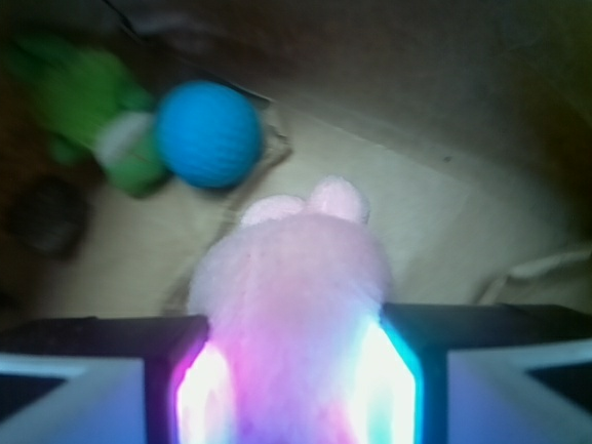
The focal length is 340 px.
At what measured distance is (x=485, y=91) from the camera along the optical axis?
5.06 inches

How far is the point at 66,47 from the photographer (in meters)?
0.121

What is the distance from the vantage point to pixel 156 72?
0.543 feet

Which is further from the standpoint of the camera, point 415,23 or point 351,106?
point 351,106

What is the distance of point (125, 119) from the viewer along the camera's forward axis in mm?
131

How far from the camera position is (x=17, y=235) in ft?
0.467

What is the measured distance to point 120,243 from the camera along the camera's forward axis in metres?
0.157

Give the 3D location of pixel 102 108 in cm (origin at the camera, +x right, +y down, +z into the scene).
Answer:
(-7.8, -4.6, 12.9)

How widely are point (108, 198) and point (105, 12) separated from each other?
0.084 metres

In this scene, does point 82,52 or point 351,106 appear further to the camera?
point 351,106

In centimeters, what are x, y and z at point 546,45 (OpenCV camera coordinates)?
(7.6, -5.3, 9.6)

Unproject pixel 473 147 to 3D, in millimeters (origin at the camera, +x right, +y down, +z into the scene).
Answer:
(76, -32, 145)

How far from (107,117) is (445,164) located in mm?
144

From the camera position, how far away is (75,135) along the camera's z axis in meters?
0.130

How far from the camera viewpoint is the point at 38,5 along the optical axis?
109mm

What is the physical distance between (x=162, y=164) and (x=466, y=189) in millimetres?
132

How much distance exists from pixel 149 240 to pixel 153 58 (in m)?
0.093

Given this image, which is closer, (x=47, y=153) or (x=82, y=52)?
(x=82, y=52)

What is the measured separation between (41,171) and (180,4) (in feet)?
0.333

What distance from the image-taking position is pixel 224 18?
5.70 inches
